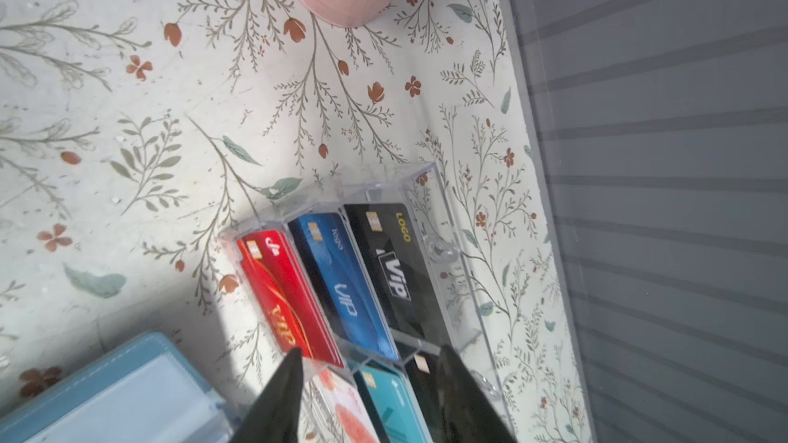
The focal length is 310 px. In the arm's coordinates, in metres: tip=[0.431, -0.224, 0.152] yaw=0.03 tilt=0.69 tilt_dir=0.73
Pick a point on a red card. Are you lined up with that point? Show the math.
Red card: at (276, 279)
Spot straight below the gripper: (270, 274)
Gap right in the image ≈ 0.004 m
Gap up in the image ≈ -0.004 m
Image right, in the arm's axes = (cos(yaw), sin(yaw)) = (cos(0.03), sin(0.03)) = (1.000, 0.030)
Image up, in the arm's axes = (-sin(yaw), cos(yaw)) = (-0.030, 1.000)
Move = gap right × image right + gap up × image up = 0.004 × (1.000, 0.030) + (-0.004) × (-0.030, 1.000) = (0.004, -0.004) m
New position = tip + move = (0.431, -0.224) + (0.004, -0.004) = (0.435, -0.228) m
Length of the move = √(0.004² + (-0.004)²) = 0.006 m
Lined up (within 0.02 m)? 0.006 < 0.02, so yes
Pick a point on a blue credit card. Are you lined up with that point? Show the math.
Blue credit card: at (320, 235)
Spot straight below the gripper: (270, 274)
Gap right in the image ≈ 0.023 m
Gap up in the image ≈ 0.021 m
Image right, in the arm's axes = (cos(yaw), sin(yaw)) = (cos(0.03), sin(0.03)) = (1.000, 0.030)
Image up, in the arm's axes = (-sin(yaw), cos(yaw)) = (-0.030, 1.000)
Move = gap right × image right + gap up × image up = 0.023 × (1.000, 0.030) + 0.021 × (-0.030, 1.000) = (0.022, 0.022) m
New position = tip + move = (0.431, -0.224) + (0.022, 0.022) = (0.453, -0.202) m
Length of the move = √(0.022² + 0.022²) = 0.031 m
Lined up (within 0.02 m)? 0.031 ≥ 0.02, so no
